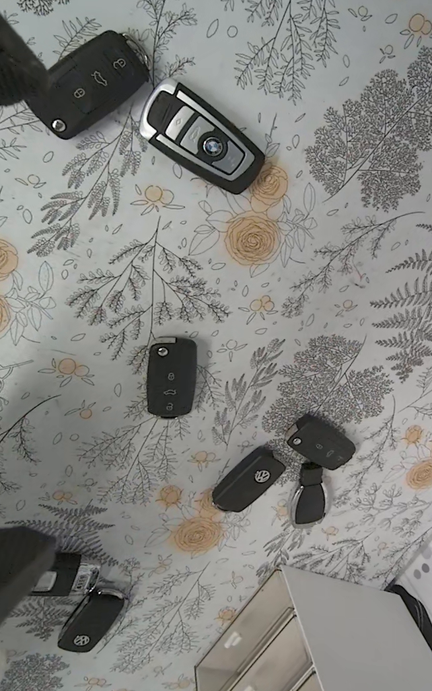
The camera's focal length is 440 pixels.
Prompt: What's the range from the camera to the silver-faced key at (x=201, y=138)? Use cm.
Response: 27.3

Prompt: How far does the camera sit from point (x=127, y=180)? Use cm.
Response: 29.6

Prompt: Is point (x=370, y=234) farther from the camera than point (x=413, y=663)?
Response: no

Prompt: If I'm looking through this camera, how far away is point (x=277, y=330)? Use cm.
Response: 35.8

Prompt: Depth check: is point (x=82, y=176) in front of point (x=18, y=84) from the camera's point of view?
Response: no

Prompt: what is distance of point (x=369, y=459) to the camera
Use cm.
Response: 43.3

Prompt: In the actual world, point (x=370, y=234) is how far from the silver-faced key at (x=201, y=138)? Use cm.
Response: 14.1

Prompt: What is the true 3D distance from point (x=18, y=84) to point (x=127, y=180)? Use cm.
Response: 21.2

